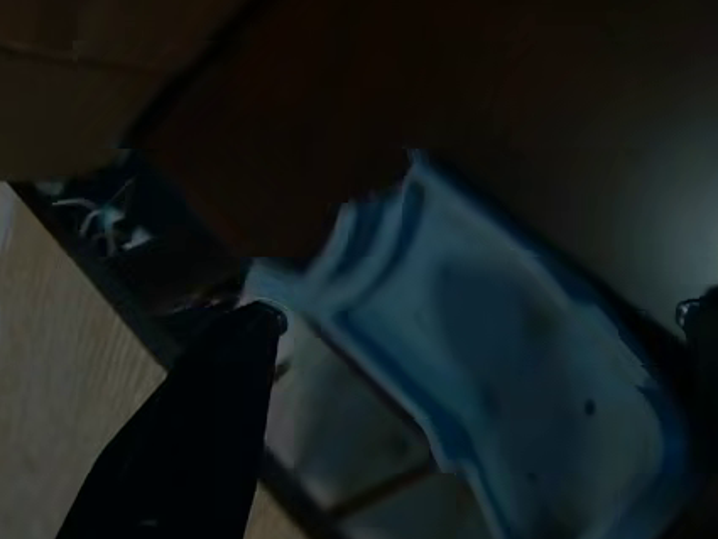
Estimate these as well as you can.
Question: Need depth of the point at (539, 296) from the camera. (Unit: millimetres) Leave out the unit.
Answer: 112

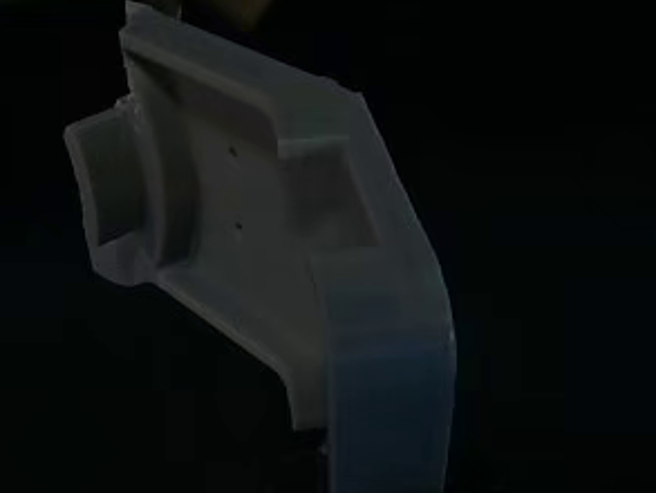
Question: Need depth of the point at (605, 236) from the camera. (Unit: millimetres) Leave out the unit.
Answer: 673

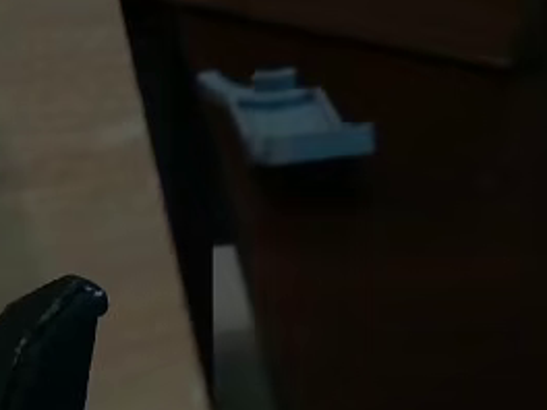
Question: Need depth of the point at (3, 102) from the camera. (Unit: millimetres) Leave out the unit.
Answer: 387

